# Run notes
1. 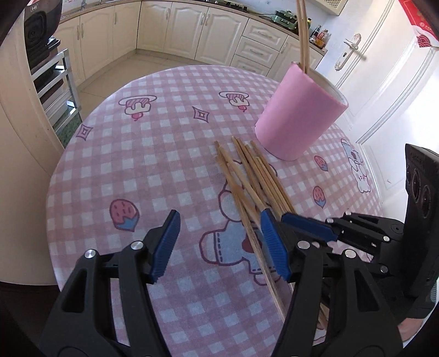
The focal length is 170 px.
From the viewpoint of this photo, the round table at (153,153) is 0.163 m away.
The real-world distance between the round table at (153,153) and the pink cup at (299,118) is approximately 0.156 m.
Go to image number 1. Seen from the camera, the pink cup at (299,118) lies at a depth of 0.158 m.
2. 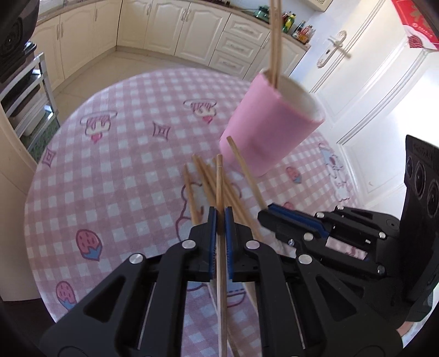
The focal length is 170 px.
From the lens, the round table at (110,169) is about 0.148 m away.
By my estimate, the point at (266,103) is 0.131 m from the camera.
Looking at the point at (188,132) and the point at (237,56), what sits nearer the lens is the point at (188,132).
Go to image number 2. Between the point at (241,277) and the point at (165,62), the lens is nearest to the point at (241,277).
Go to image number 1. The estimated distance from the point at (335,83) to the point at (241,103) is 0.664 m.
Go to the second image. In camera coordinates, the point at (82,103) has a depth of 0.899 m.
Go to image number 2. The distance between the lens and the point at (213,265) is 0.070 m.
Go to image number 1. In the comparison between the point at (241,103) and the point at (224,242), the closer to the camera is the point at (224,242).
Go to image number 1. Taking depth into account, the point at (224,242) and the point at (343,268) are 0.103 m apart.
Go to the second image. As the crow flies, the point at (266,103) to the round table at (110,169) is 0.163 m.
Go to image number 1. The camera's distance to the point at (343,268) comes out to 0.052 m.
